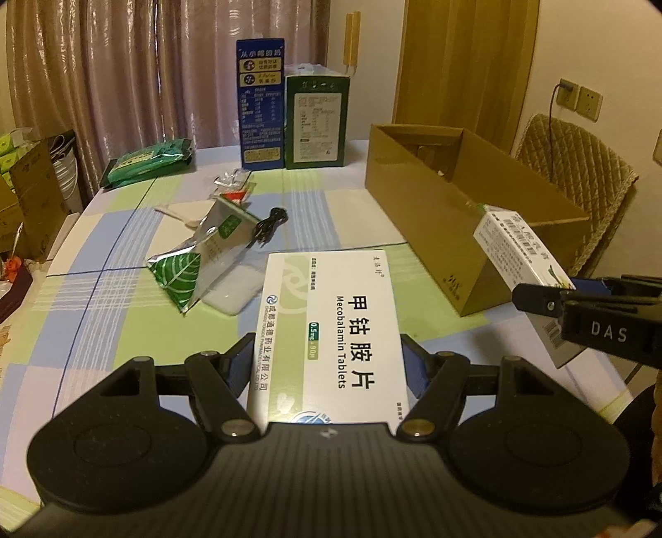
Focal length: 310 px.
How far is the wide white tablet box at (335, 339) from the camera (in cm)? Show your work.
True size ≈ 6.7 cm
Opposite edges: (256, 338), (400, 341)
Size in the image = √((400 - 256)² + (341 - 338)²) = 144 px
Depth = focal length × true size / size in the image = 310 × 6.7 / 144 = 14.4 cm
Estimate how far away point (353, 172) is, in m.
0.64
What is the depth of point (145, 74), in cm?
109.0
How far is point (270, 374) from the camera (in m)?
0.13
